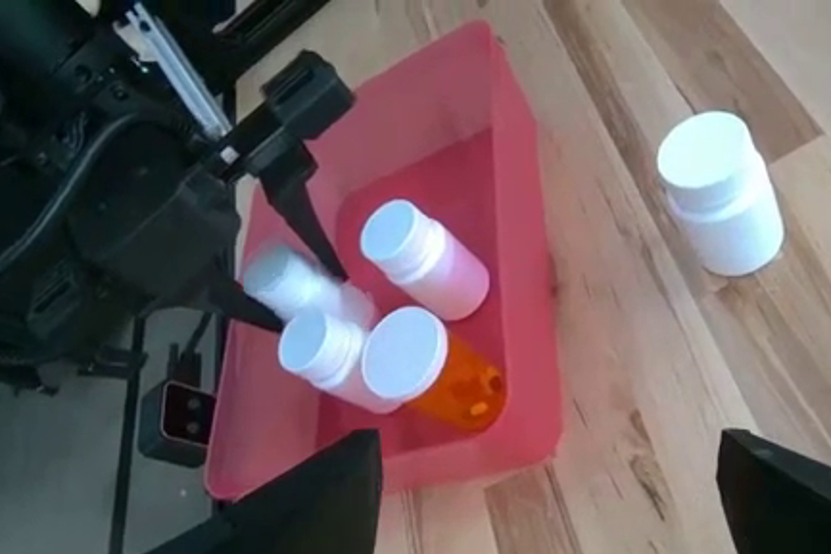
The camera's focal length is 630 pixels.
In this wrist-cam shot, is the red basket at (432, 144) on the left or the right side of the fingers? left
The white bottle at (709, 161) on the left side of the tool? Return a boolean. False
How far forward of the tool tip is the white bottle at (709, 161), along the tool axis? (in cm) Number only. 15
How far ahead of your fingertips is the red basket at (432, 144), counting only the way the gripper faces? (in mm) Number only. 357
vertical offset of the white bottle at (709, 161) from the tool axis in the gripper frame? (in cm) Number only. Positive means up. 4
